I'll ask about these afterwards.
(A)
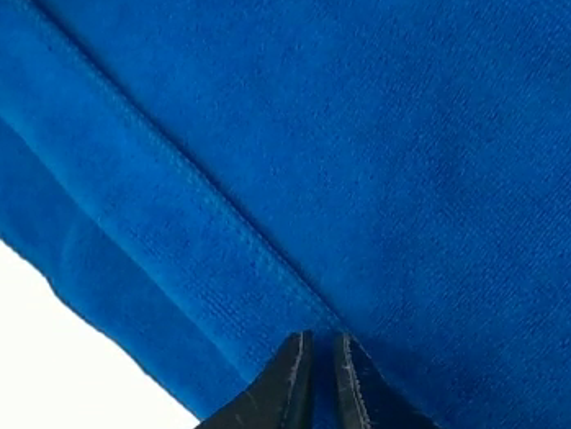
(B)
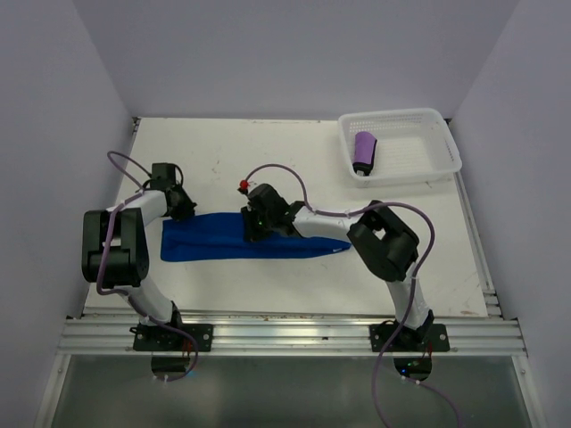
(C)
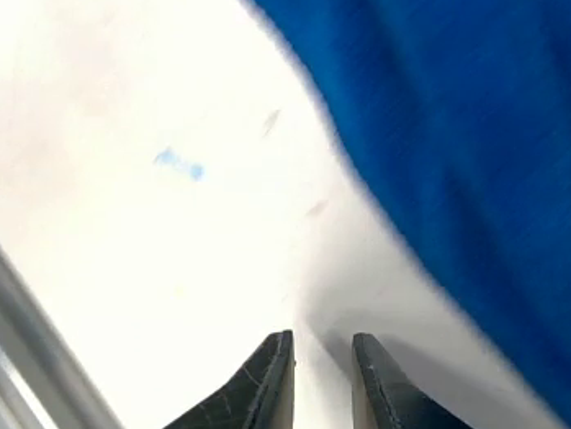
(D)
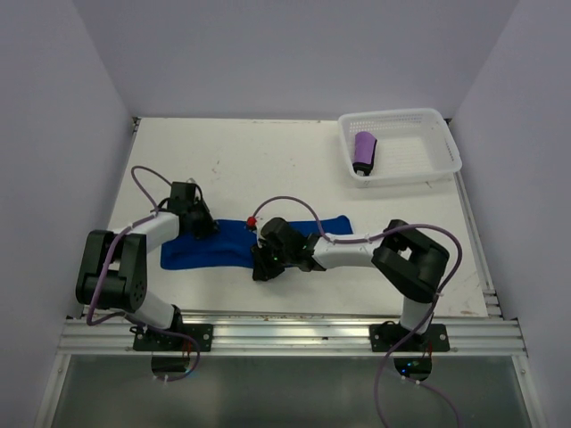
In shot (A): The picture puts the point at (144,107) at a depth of 17.0 cm.
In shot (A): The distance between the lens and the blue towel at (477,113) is 13.0 cm.
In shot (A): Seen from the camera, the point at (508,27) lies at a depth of 12.6 cm.
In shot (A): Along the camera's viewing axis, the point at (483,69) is 12.9 cm out.
